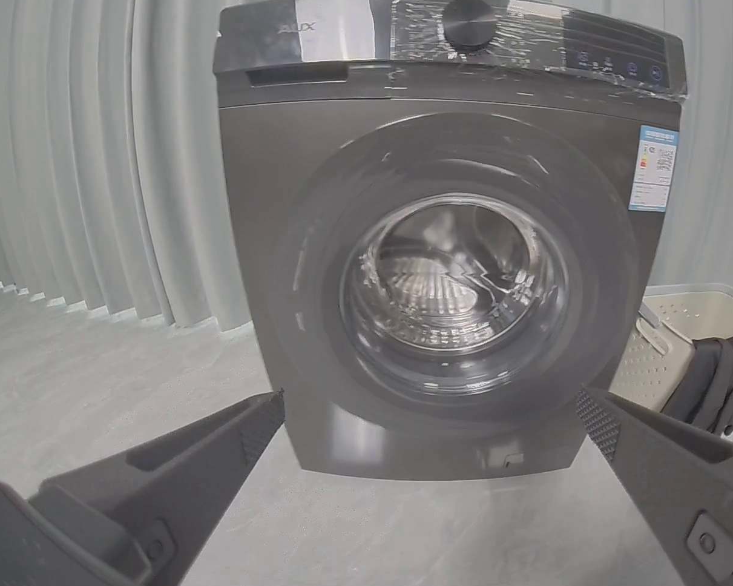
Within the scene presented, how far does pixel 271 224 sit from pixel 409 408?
340 millimetres

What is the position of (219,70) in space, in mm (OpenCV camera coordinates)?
(-179, -241, 292)

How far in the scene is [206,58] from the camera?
2.415ft

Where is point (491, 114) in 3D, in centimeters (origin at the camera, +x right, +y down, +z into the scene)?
(11.5, -16.8, 25.1)

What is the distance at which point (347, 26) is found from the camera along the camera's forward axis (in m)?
0.26

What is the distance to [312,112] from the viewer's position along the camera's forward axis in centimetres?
31.1

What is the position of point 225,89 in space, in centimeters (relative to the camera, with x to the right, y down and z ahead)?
(-17.6, -22.8, 31.2)

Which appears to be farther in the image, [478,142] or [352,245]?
[352,245]

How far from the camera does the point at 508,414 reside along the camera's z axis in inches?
17.58

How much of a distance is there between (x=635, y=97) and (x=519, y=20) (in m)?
0.16

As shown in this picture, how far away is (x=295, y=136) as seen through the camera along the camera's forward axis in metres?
0.33

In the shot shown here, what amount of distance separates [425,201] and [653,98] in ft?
1.01

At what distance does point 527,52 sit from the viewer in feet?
0.77

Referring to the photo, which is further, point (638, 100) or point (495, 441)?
point (495, 441)

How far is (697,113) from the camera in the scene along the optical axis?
0.54 m

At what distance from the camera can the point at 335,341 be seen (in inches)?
17.37

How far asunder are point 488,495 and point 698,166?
4.103ft

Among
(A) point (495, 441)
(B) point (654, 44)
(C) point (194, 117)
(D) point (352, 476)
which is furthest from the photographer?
(C) point (194, 117)

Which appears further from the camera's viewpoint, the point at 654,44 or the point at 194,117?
the point at 194,117

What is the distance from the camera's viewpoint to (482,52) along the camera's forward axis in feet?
0.80

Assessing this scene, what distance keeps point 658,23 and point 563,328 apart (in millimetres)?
998

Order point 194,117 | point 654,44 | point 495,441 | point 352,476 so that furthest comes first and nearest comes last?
point 194,117 > point 352,476 > point 495,441 > point 654,44

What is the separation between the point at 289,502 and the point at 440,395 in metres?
0.43
